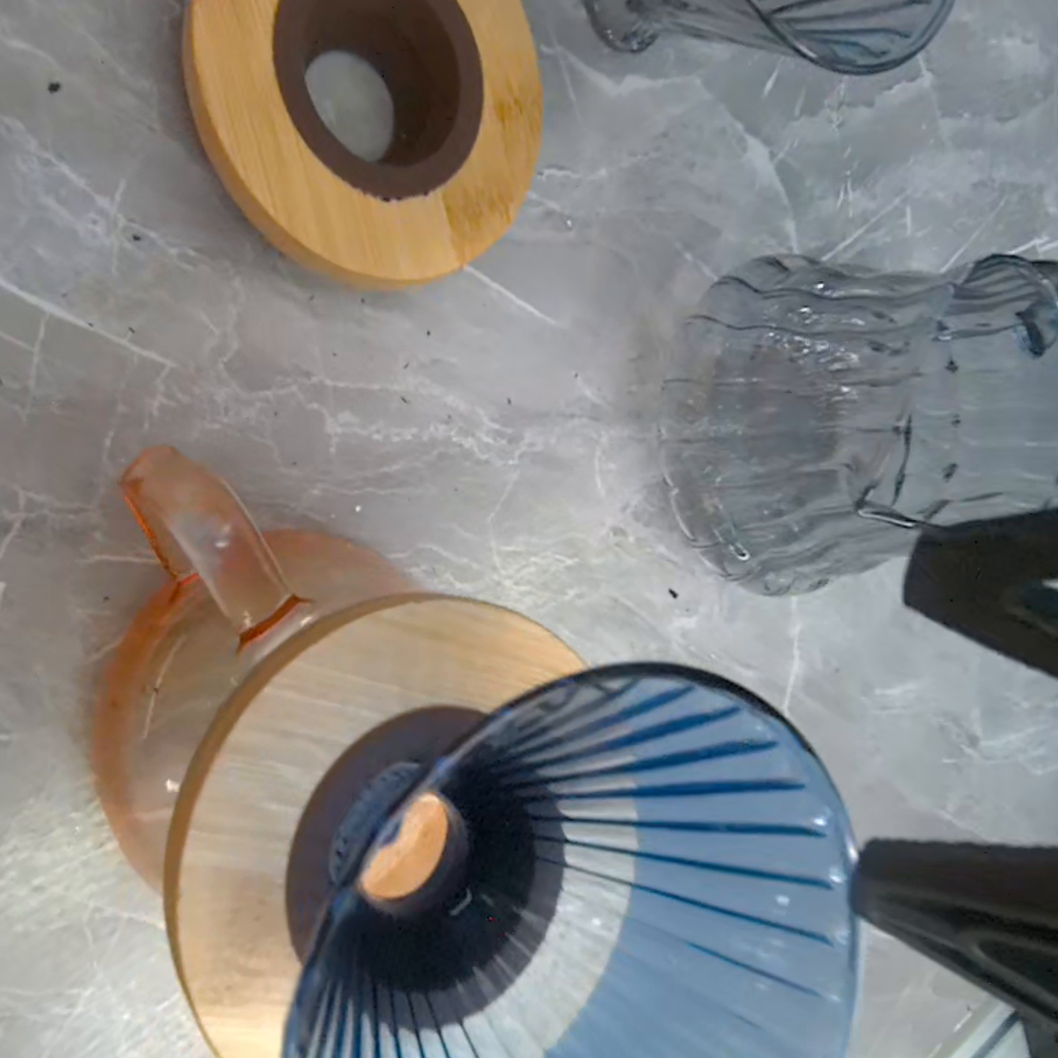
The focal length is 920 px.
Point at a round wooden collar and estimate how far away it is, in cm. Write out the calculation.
Location: (397, 660)
Edge pixels: (179, 979), (469, 600)
Apparent size = √((469 − 179)² + (979 − 600)²) = 477 px
Real size ≈ 8.2 cm
Distance = focal length × real size / apparent size = 920 × 8.2 / 477 = 15.8 cm
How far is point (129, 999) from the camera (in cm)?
25.4
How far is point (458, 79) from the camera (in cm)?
25.1
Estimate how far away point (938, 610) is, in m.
0.152
